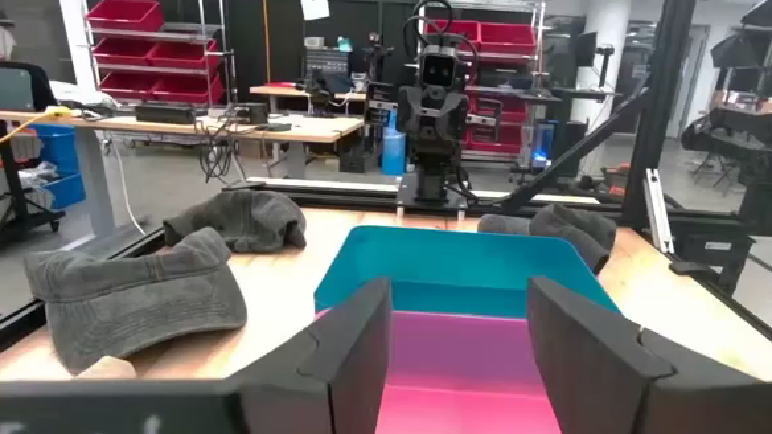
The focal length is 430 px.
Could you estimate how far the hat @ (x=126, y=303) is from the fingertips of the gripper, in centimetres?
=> It's 38.2 cm.
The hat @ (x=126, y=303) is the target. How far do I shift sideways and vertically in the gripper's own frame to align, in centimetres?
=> Move 27.2 cm left and 13.8 cm down.
